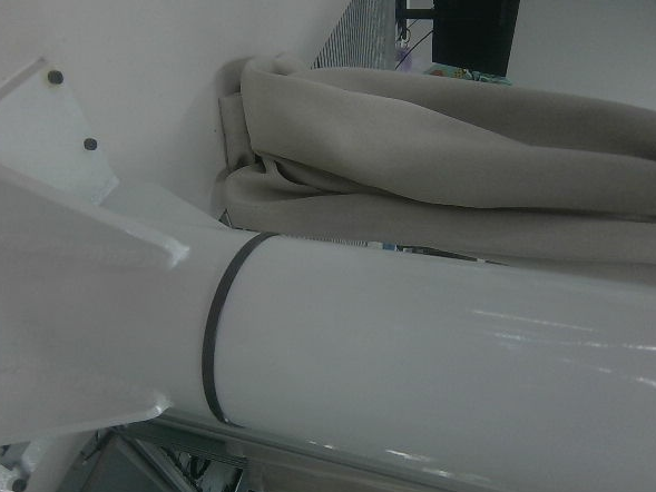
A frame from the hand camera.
The picture puts the point at (462, 249) at a depth of 64 cm.
Between the point at (240, 217) and the point at (557, 451), the nearer to the camera turns out to be the point at (557, 451).
Comparing the point at (375, 415) and the point at (147, 46), the more distant object is the point at (147, 46).
The picture puts the point at (329, 56) at a depth of 106 cm.
Relative to the camera, the point at (196, 391) sits at a depth of 29 cm.
